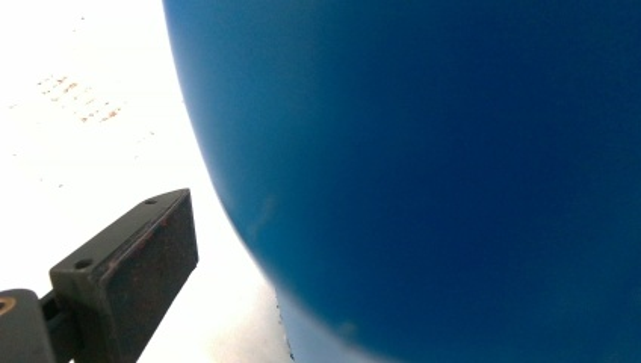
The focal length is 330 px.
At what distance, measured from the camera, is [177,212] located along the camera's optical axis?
96 millimetres

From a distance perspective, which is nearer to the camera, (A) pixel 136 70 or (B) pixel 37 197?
(B) pixel 37 197

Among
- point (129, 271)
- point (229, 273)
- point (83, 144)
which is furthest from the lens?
point (83, 144)

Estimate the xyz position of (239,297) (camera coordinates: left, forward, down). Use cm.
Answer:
(3.9, 15.7, 5.6)

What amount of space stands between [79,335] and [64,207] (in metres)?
0.143

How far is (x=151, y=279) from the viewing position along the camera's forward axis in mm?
85

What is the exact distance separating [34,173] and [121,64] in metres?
0.102

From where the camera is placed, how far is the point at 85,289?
2.61 inches

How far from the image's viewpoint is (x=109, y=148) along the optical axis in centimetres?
20.3

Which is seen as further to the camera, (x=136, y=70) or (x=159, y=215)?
(x=136, y=70)

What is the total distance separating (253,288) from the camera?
160mm

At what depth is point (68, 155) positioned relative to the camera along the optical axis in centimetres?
19.9

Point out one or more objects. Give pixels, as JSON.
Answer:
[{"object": "blue bottle", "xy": [422, 174]}]

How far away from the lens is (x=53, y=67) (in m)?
0.242

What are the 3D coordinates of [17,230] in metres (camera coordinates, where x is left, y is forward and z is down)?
(0.159, 0.172, 0.026)

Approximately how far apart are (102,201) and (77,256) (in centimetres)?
13.1

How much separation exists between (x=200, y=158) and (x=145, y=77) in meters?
0.090

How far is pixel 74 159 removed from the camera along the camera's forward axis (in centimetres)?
19.8
